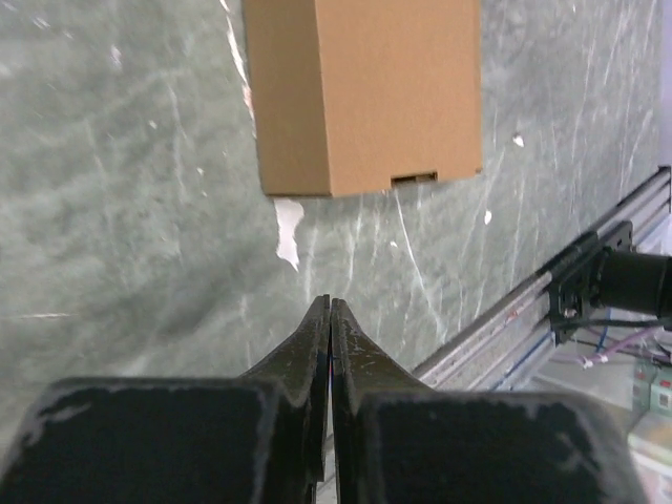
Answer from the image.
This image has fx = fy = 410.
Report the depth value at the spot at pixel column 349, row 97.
Approximately 150 millimetres.
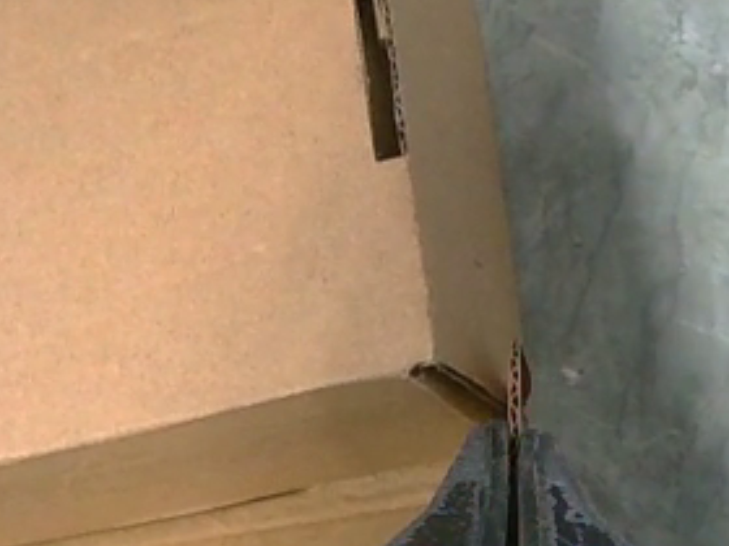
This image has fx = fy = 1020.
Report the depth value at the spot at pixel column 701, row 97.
Approximately 185 millimetres.
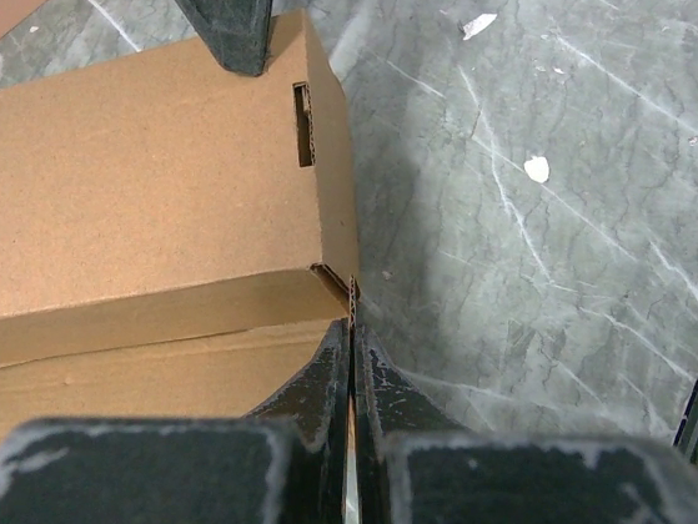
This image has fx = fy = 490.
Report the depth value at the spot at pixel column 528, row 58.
Approximately 197 millimetres.
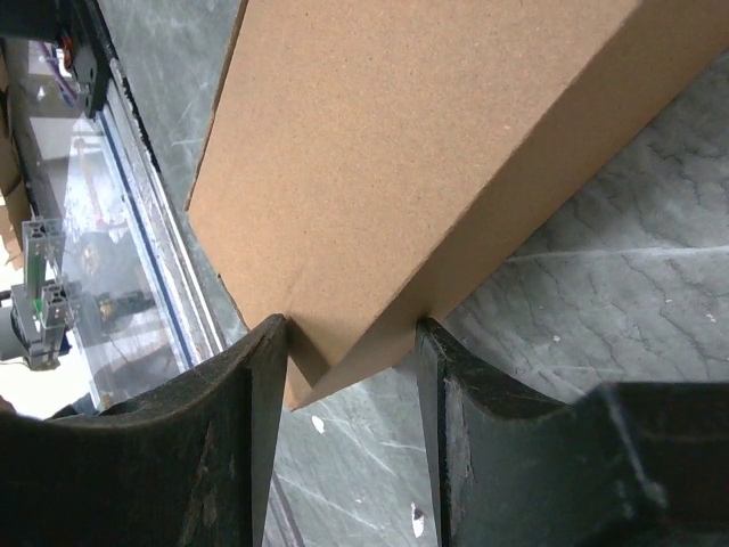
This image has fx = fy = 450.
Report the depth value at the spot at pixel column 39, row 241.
Approximately 744 millimetres.
